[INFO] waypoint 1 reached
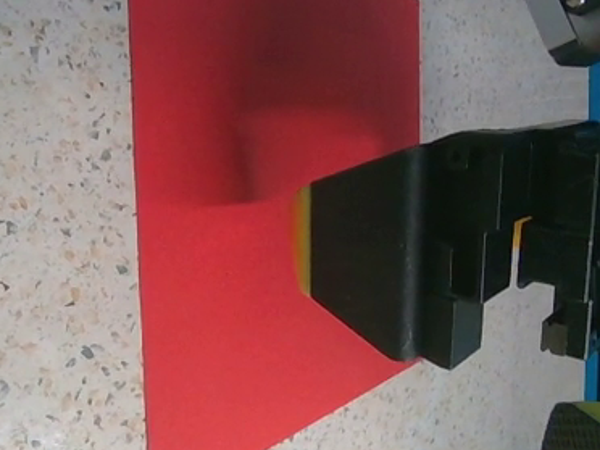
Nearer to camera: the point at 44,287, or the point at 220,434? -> point at 44,287
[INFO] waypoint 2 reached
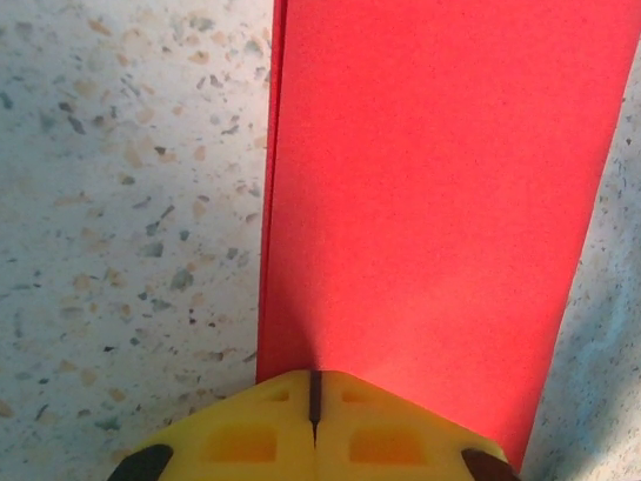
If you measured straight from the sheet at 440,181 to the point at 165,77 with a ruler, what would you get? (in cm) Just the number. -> 6.0
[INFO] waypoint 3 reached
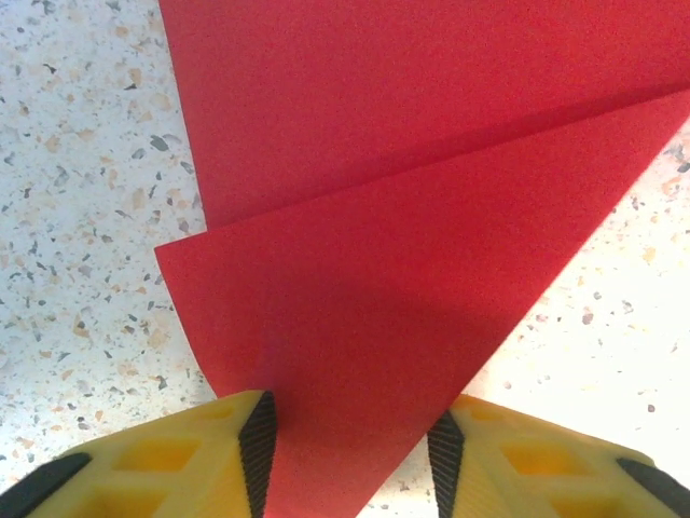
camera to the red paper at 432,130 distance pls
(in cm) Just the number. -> 9.7
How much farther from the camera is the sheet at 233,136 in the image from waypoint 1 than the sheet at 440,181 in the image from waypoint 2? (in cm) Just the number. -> 12.7
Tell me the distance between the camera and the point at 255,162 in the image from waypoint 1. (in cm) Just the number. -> 23.7
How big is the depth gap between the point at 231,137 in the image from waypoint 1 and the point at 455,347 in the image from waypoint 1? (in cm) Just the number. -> 4.9
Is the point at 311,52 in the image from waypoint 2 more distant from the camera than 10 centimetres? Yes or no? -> no
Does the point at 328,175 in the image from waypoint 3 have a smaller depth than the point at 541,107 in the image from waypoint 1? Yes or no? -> yes
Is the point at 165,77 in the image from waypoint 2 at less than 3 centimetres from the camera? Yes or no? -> no
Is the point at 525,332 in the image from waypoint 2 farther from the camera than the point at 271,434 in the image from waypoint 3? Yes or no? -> yes
